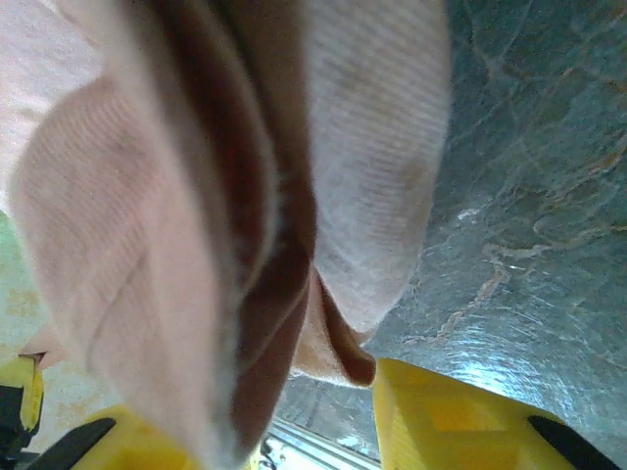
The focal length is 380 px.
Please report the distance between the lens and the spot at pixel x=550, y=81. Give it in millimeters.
62 mm
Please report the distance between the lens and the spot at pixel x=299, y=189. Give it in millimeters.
85 mm
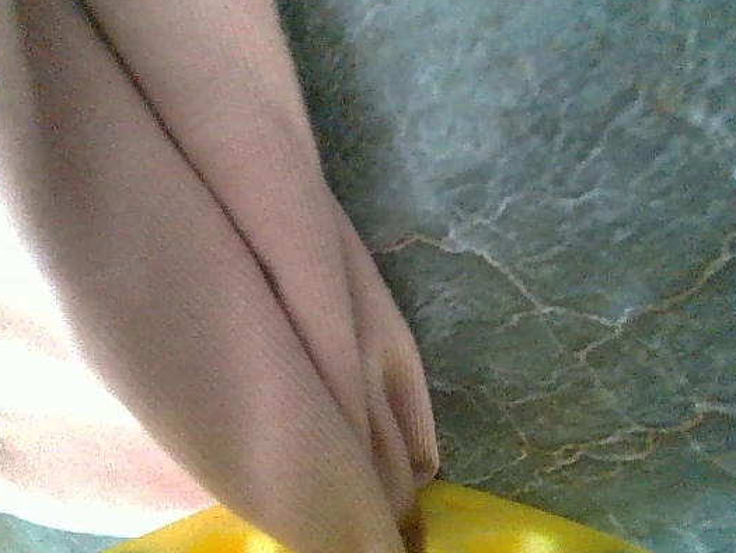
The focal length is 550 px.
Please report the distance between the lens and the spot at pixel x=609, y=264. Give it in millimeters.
56 mm
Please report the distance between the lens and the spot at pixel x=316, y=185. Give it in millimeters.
62 mm
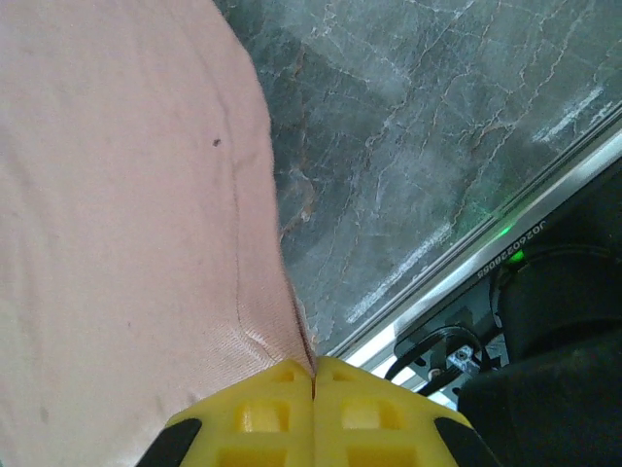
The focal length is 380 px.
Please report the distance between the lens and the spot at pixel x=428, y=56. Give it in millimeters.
173 mm
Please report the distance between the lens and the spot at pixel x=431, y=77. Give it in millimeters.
176 mm
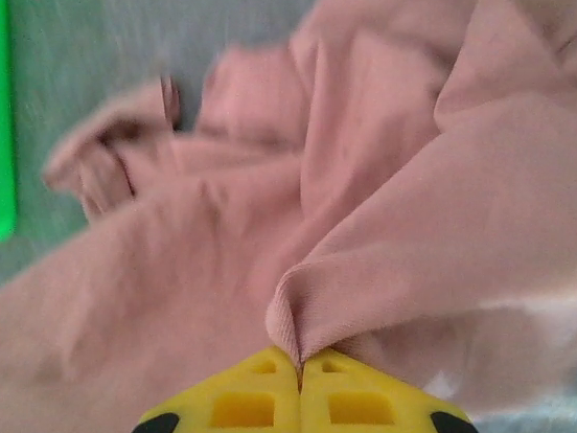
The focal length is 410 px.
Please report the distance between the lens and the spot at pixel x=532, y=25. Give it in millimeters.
176 mm
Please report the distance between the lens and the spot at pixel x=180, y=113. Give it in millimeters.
342 mm
